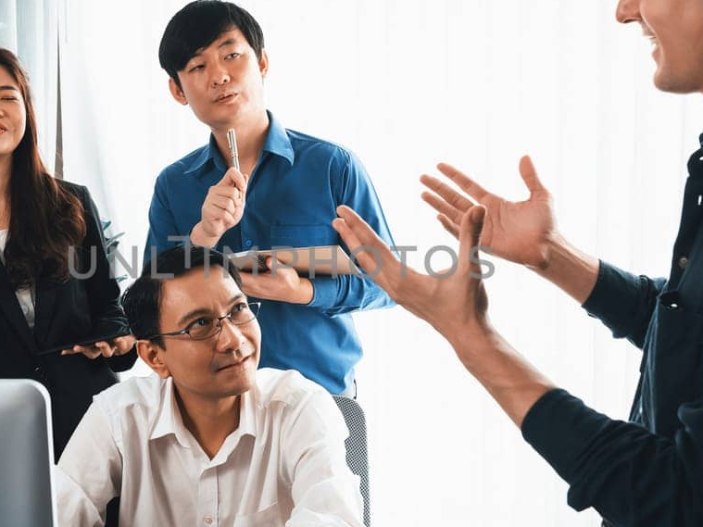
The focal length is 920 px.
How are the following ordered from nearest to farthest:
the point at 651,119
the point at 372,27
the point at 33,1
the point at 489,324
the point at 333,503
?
the point at 489,324 < the point at 333,503 < the point at 651,119 < the point at 372,27 < the point at 33,1

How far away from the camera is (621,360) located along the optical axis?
7.57 ft

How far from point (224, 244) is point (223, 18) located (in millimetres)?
568

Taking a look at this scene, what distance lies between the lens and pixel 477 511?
2.63 meters

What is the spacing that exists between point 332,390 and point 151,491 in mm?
851

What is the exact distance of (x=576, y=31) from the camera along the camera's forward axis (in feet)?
7.59

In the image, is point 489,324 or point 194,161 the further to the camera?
point 194,161

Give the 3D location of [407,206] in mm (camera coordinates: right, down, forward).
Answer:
(161, -171, 2748)

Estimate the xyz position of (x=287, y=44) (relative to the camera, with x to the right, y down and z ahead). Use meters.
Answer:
(-0.21, -0.71, 2.98)

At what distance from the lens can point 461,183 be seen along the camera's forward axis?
62.6 inches

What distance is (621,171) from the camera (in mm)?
2285

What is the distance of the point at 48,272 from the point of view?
2.19 meters

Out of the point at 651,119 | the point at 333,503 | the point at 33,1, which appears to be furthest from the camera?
the point at 33,1

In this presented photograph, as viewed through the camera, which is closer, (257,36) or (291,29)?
(257,36)

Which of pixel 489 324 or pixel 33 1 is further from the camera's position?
pixel 33 1

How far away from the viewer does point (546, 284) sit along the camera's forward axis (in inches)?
95.7

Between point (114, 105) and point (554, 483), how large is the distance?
2.25m

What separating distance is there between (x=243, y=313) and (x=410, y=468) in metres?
1.31

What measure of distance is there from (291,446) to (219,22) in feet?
3.68

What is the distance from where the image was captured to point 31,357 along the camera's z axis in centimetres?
216

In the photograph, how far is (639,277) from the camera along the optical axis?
1.58m

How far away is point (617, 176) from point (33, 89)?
7.98ft

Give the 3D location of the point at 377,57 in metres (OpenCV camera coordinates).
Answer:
(0.07, -0.62, 2.77)
